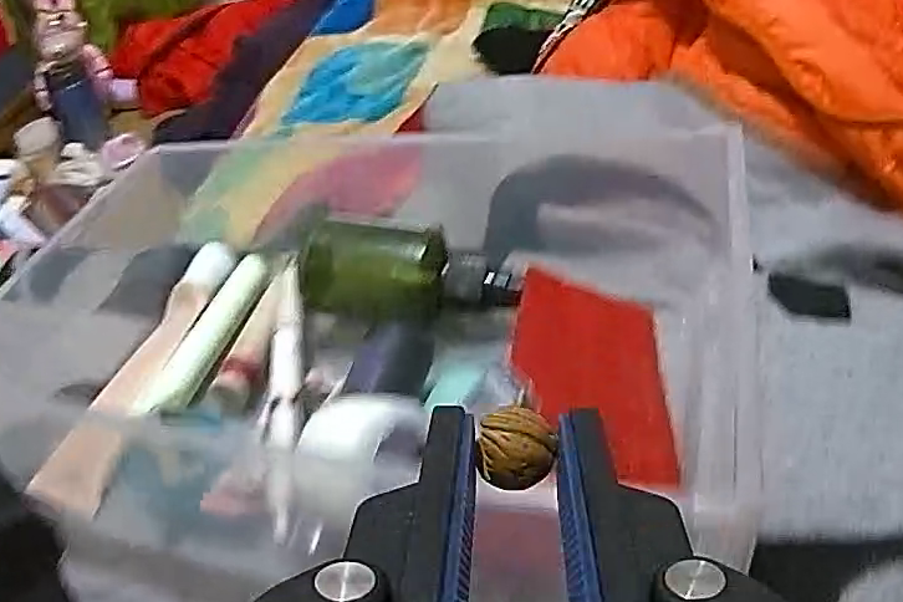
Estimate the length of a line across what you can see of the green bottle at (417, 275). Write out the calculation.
Physical size ≈ 8.4 cm
Edges: (298, 263), (516, 285)
Size in pixels = sqrt((516 - 298)^2 + (285 - 263)^2) = 219 px
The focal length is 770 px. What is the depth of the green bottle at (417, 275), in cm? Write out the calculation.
Depth = focal length * physical size / size in pixels = 770 * 8.4 / 219 = 29.5 cm
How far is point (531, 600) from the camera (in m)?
0.180
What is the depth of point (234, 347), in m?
0.294
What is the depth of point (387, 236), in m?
0.293
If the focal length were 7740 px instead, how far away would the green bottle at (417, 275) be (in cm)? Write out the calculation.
Depth = focal length * physical size / size in pixels = 7740 * 8.4 / 219 = 296.9 cm
